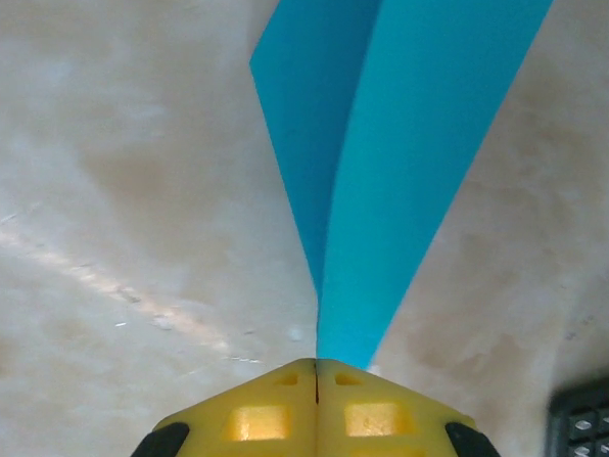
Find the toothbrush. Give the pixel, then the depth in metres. This photo doesn't show any toothbrush.
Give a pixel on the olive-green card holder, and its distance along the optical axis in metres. I don't see any olive-green card holder in this image.
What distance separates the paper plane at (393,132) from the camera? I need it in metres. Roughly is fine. About 0.15m from the camera.
